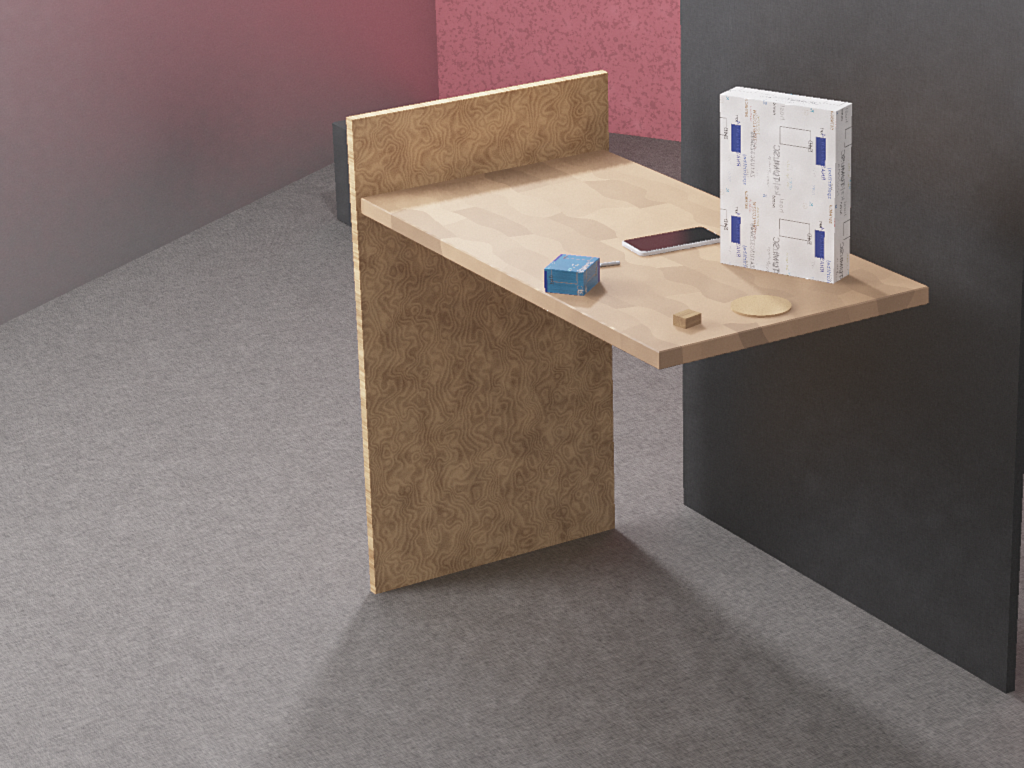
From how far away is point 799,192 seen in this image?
4.455 metres

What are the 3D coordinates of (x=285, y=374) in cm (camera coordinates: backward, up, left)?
(-634.9, 2.2, 51.4)

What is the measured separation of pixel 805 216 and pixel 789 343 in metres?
0.721

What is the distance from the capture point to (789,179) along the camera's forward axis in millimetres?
4458

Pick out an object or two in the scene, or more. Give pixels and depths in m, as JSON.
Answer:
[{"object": "box", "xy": [785, 183], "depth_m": 4.465}]

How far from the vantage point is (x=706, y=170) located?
527.5 centimetres

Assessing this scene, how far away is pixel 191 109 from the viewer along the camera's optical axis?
726.7 centimetres

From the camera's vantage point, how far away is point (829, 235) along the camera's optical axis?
4.448 metres

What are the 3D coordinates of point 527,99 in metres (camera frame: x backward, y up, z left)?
(-5.097, 0.519, -0.028)

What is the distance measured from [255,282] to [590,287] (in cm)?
259.7

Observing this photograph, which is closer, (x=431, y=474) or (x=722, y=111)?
(x=722, y=111)

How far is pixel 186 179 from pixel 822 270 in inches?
123.78

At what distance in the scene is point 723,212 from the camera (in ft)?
14.926

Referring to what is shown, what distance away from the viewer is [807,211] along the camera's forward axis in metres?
4.458

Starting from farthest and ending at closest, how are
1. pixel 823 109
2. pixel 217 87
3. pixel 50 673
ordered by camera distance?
pixel 217 87, pixel 50 673, pixel 823 109

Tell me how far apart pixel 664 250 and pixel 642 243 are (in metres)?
0.046

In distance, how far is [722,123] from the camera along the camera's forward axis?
4.497 metres

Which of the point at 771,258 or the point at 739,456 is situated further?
the point at 739,456
